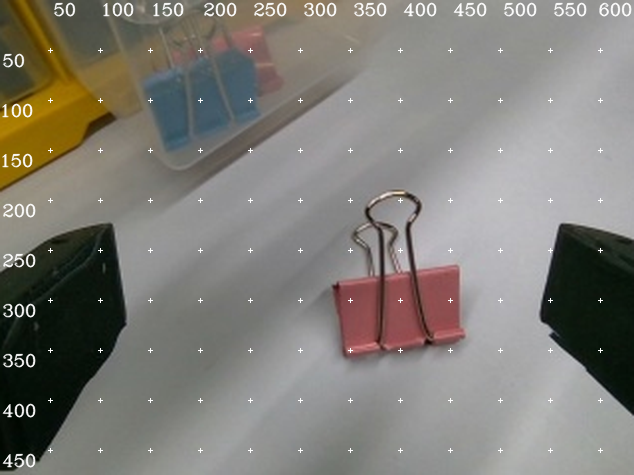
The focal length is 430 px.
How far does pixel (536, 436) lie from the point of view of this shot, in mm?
140 millimeters
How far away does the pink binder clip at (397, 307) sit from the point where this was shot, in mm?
149 millimeters
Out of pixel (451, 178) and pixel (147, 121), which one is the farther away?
Pixel (451, 178)
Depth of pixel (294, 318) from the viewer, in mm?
159 millimeters
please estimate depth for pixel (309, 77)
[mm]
186 millimeters
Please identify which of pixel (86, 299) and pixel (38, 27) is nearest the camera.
Pixel (86, 299)
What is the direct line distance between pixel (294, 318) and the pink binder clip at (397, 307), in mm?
38 millimeters
